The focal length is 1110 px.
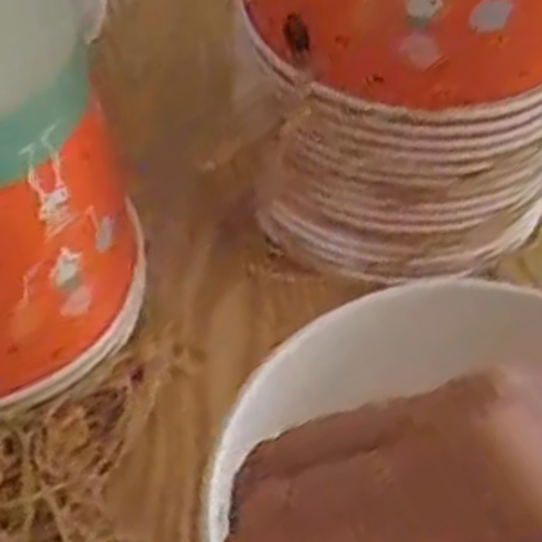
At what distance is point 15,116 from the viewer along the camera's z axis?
1.297ft

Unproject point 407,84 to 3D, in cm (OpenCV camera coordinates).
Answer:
(5.4, -7.5, 44.0)

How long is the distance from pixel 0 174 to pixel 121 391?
0.122 metres

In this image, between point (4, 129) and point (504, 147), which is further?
point (504, 147)

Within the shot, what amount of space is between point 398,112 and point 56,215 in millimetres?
140

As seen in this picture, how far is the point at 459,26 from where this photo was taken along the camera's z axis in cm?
41.9

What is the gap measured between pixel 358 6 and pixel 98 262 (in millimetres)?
150

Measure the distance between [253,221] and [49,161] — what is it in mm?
154

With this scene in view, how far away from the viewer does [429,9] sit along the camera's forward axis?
0.413m

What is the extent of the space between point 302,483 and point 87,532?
0.230 m

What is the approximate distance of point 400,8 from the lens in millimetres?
415

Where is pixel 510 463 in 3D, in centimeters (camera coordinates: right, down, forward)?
(4.7, 3.8, 22.2)

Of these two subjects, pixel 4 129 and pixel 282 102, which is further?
pixel 282 102

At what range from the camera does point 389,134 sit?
45.4cm

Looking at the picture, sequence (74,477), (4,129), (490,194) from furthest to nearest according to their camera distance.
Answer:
(490,194), (74,477), (4,129)

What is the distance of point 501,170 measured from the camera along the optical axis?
1.569 feet

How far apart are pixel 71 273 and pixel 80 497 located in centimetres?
8.8

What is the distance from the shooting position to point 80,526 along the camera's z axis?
1.440ft

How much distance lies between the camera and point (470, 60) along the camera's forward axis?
435mm

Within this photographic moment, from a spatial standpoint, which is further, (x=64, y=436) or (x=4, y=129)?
(x=64, y=436)

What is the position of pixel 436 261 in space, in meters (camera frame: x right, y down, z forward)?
(0.078, -0.005, 0.527)

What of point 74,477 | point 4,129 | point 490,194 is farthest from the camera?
point 490,194

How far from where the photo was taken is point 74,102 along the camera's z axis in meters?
0.407
